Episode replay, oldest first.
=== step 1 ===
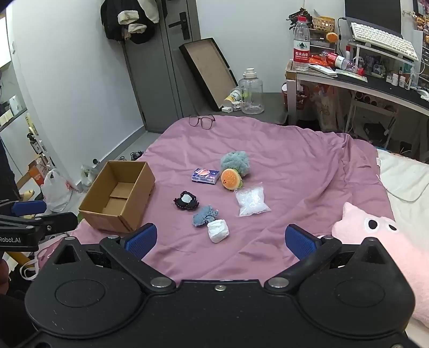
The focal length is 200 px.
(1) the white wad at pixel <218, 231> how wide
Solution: approximately 4.5 cm
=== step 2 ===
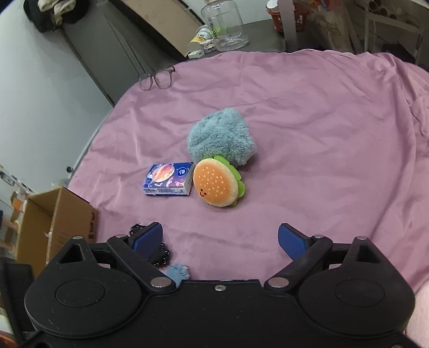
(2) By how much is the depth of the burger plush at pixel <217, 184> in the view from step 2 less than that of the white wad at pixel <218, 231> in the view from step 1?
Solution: 20.1 cm
